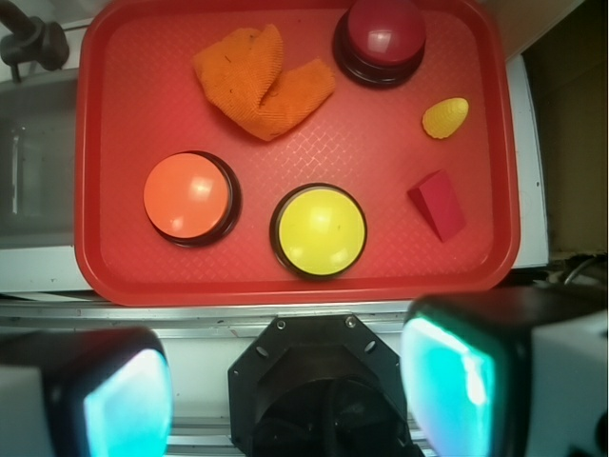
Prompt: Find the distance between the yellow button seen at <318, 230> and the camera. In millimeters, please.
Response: 252mm

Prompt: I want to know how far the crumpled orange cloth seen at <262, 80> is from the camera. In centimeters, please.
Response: 23.7cm

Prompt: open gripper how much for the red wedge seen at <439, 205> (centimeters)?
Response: 3.5cm

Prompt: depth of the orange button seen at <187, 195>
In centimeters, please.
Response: 24.9cm

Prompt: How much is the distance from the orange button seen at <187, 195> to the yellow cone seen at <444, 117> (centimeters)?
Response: 23.1cm

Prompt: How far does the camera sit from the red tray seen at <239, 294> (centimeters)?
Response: 27.0cm

